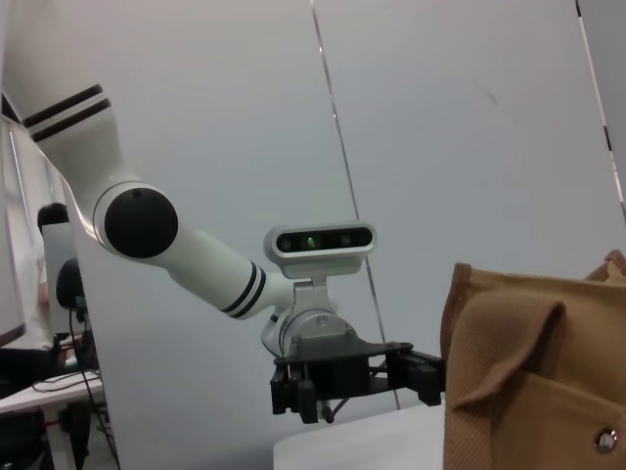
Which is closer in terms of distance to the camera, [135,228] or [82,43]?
[135,228]

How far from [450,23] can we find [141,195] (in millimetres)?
671

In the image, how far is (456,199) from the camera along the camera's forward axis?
97.8 centimetres

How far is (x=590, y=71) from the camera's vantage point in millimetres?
1020

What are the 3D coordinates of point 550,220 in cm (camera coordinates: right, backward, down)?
(38.9, -100.6, -2.5)

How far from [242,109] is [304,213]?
18.8 centimetres

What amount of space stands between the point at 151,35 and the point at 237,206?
28.4 centimetres

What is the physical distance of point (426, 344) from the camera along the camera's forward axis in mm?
968

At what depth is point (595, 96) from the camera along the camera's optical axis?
1021 mm

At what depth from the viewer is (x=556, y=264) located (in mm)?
1006

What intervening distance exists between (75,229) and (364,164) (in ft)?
1.463

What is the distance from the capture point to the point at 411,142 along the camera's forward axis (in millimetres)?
965

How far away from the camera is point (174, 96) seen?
901mm

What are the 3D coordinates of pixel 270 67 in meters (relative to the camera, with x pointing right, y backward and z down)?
(-0.076, -0.921, -0.261)

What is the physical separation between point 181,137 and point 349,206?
28.0 cm

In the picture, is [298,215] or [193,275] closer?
[193,275]

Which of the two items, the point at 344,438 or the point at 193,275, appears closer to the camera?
the point at 193,275

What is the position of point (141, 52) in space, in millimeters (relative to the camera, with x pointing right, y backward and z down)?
(-266, -894, -274)

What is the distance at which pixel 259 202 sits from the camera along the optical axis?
91.9 cm

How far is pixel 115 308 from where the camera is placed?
0.869m

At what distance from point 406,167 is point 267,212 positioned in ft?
0.782
